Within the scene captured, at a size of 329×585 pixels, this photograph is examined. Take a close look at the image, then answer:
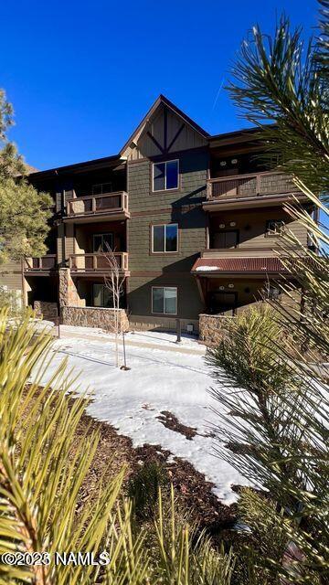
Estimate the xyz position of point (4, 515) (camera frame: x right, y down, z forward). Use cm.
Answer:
(-29, 40, 47)

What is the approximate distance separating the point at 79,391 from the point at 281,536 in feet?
23.9

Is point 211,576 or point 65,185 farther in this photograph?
point 65,185

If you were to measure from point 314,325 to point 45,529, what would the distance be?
33.5 inches

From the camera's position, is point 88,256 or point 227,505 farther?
point 88,256

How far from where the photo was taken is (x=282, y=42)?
3.81 ft

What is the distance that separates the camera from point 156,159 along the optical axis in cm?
1495

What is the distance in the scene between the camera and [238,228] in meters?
14.2

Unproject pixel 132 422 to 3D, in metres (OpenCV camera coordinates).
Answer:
(-0.73, 3.01, 6.14)

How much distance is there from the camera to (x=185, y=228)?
569 inches

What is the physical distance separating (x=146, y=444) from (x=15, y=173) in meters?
9.92

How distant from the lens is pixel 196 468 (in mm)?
4711

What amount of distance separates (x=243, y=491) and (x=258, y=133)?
7.62 feet

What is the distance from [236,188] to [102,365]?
1021cm

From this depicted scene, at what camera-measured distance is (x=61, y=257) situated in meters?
17.9

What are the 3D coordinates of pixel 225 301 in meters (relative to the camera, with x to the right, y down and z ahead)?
(3.30, 0.47, 14.42)

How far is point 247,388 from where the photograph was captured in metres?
1.54

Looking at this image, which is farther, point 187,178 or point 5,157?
point 187,178

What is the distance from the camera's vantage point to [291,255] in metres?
0.87

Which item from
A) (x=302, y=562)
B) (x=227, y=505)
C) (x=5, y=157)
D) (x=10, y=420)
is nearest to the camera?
(x=10, y=420)

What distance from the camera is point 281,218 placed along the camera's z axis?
13.5 m

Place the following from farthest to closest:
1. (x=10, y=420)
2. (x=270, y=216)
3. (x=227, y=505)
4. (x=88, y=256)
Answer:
(x=88, y=256), (x=270, y=216), (x=227, y=505), (x=10, y=420)

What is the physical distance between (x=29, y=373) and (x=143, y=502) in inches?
87.7
